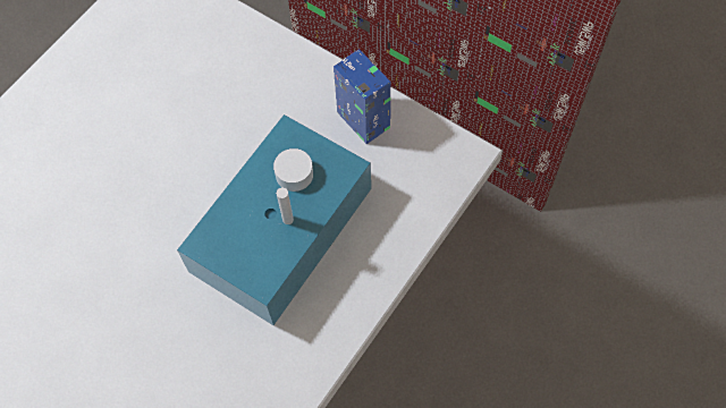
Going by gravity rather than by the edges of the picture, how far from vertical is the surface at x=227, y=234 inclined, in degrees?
90

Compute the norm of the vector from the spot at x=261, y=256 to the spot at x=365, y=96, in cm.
21.4

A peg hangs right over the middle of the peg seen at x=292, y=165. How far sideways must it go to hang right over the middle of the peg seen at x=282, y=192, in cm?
5.6

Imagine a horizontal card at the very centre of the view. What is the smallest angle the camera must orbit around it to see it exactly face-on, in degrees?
26

